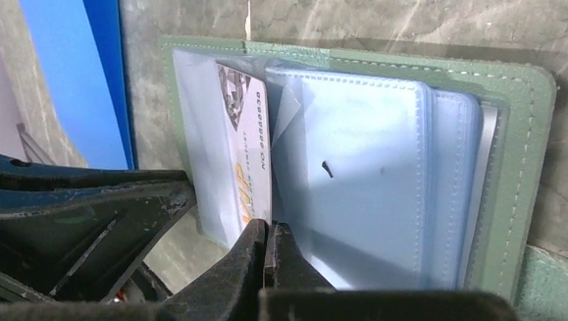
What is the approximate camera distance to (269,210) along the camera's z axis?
6.32 inches

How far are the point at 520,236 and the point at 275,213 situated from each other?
0.088 m

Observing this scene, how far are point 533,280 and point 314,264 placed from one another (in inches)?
2.94

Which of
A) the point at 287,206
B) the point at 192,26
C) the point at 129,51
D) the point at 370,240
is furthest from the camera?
the point at 129,51

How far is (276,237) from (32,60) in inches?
15.63

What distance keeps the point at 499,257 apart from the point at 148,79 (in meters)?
0.191

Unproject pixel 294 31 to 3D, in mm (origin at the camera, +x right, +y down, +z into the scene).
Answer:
(3, -41, 137)

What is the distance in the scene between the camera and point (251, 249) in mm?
113

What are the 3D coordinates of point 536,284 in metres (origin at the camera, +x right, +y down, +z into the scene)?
(0.060, 0.029, 0.099)

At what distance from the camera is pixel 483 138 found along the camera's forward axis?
0.096 m

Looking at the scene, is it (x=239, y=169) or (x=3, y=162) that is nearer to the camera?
(x=239, y=169)

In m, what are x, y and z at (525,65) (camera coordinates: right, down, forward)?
(0.049, -0.019, 0.087)

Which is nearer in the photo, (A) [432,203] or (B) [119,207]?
(A) [432,203]

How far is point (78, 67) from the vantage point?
0.273 metres

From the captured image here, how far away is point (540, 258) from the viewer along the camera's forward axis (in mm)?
97

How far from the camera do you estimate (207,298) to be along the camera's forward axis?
8.0cm

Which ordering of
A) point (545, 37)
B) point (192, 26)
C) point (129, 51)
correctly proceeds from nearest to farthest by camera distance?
1. point (545, 37)
2. point (192, 26)
3. point (129, 51)

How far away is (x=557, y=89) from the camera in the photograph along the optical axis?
8.5 centimetres

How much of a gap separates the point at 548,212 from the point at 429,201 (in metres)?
0.027

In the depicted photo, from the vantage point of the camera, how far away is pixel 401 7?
106 millimetres

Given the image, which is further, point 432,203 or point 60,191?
point 60,191

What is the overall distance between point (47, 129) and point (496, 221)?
0.482m

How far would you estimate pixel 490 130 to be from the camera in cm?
9.4
